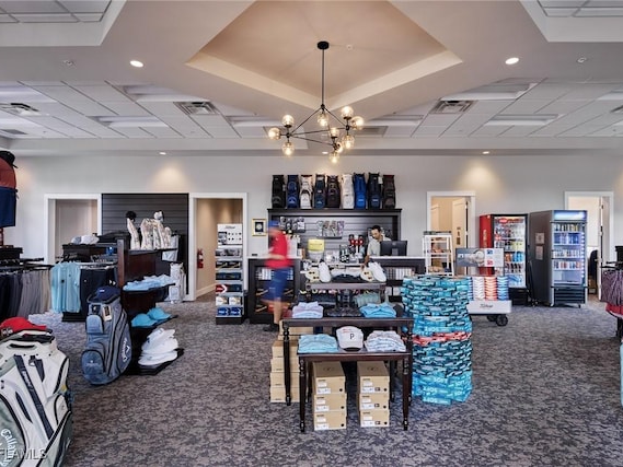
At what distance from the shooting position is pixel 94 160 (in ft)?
29.2

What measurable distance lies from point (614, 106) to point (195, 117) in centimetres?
693

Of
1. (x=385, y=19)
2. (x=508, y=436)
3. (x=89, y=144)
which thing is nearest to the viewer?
(x=508, y=436)

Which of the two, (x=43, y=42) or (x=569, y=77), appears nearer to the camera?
(x=43, y=42)

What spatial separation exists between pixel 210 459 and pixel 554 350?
4.51m

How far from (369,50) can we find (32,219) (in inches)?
348

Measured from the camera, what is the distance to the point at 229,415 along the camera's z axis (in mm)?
3230

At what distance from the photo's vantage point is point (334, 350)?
2.93 m

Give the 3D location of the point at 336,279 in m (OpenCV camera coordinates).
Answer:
(0.26, 0.46, 3.76)

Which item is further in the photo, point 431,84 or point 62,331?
point 62,331

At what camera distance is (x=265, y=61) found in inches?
177

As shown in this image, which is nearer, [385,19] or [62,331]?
[385,19]

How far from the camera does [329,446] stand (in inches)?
107

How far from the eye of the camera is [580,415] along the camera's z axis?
10.3 feet

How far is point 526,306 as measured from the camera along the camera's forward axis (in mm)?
7965

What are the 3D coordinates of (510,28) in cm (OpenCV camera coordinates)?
(176, -181, 325)

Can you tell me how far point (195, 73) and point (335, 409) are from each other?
381cm

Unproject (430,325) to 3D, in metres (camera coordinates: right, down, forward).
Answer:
(1.11, 0.86, 3.45)

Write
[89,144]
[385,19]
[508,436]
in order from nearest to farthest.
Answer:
1. [508,436]
2. [385,19]
3. [89,144]

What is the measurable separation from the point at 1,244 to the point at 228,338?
3.08m

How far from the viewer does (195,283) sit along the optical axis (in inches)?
353

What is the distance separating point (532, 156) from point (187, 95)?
7.57m

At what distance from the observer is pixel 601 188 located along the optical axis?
854 cm
